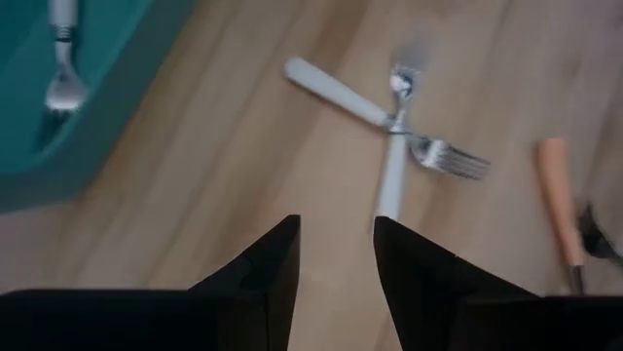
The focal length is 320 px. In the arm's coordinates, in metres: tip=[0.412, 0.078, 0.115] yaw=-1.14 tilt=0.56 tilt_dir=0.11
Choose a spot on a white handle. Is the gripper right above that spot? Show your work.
White handle: pixel (304, 73)
Where the gripper would land: (296, 236)
Offset right in the picture ≈ 0.003 m
Offset up in the picture ≈ 0.119 m
Picture right, in the arm's axes = (cos(yaw), sin(yaw)) = (cos(-1.14), sin(-1.14)) = (0.418, -0.909)
Picture up, in the arm's axes = (-sin(yaw), cos(yaw)) = (0.909, 0.418)
Move = offset right × picture right + offset up × picture up = 0.003 × (0.418, -0.909) + 0.119 × (0.909, 0.418) = (0.109, 0.047) m
Target = tip + move = (0.412, 0.078) + (0.109, 0.047) = (0.521, 0.125) m
Length of the move = √(0.109² + 0.047²) = 0.119 m
Lined up (within 0.02 m)? 0.119 ≥ 0.02, so no
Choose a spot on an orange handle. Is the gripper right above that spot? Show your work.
Orange handle: pixel (552, 152)
Where the gripper would land: (296, 236)
Offset right in the picture ≈ 0.217 m
Offset up in the picture ≈ 0.068 m
Picture right, in the arm's axes = (cos(yaw), sin(yaw)) = (cos(-1.14), sin(-1.14)) = (0.418, -0.909)
Picture up, in the arm's axes = (-sin(yaw), cos(yaw)) = (0.909, 0.418)
Move = offset right × picture right + offset up × picture up = 0.217 × (0.418, -0.909) + 0.068 × (0.909, 0.418) = (0.153, -0.169) m
Target = tip + move = (0.412, 0.078) + (0.153, -0.169) = (0.565, -0.091) m
Length of the move = √(0.153² + (-0.169)²) = 0.228 m
Lined up (within 0.02 m)? 0.228 ≥ 0.02, so no
